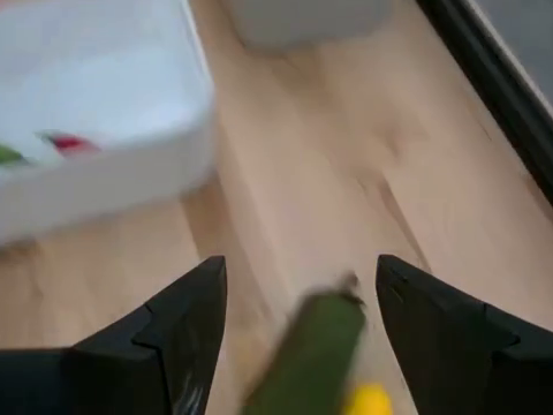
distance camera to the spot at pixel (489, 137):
26.7 cm
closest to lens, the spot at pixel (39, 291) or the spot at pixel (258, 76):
the spot at pixel (39, 291)
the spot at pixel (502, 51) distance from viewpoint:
27.8 cm
